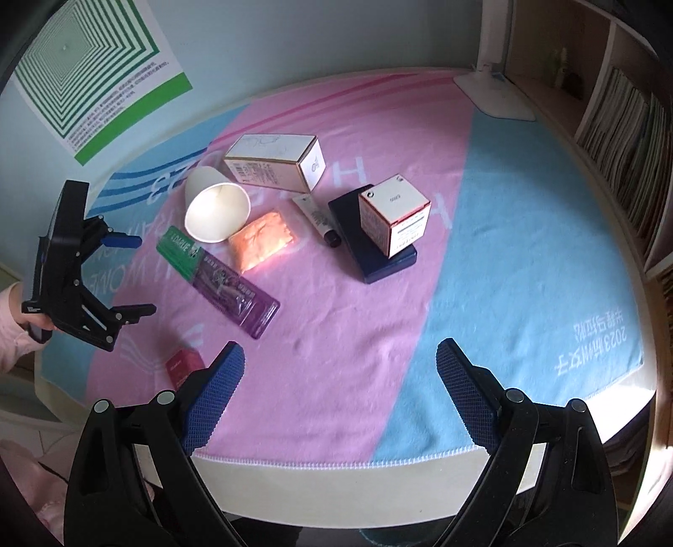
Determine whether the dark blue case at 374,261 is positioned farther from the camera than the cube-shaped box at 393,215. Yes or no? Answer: yes
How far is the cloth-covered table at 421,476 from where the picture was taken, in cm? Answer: The depth is 15.2 centimetres.
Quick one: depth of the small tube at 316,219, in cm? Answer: The depth is 24.5 centimetres.
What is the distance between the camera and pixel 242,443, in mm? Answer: About 183 millimetres from the camera.
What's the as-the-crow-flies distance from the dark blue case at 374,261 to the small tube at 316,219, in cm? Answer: About 7.6 centimetres apart.
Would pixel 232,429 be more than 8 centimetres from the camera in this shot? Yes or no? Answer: yes
